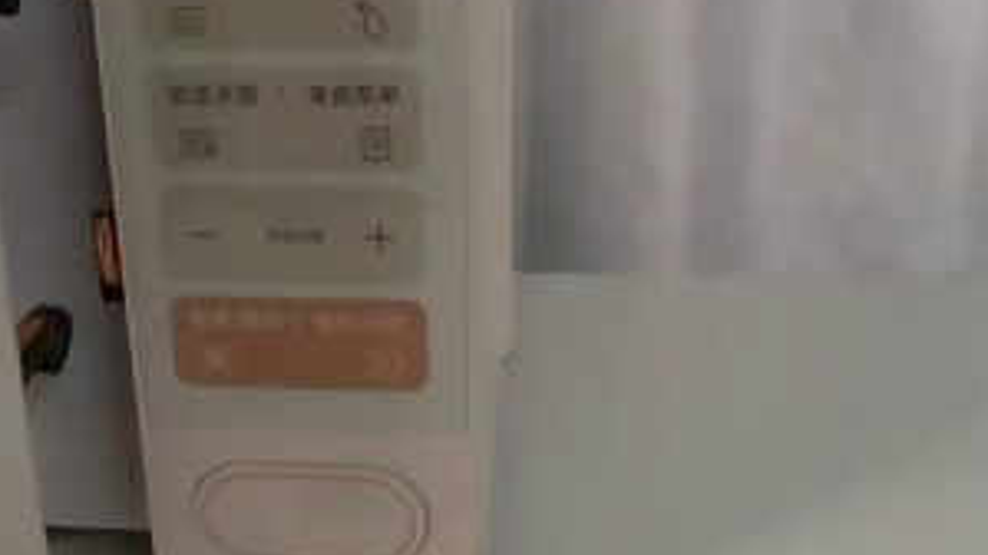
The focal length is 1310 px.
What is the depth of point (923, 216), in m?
0.612
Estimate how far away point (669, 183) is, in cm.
62.0
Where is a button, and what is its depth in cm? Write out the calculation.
Pixel: (269, 510)
Opposite edges: (196, 510), (427, 518)
Apparent size = sqrt((427 - 196)^2 + (518 - 510)^2) = 231 px
True size: about 5.6 cm
Depth = focal length * true size / apparent size = 1310 * 5.6 / 231 = 31.8 cm
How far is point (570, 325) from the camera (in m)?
0.498
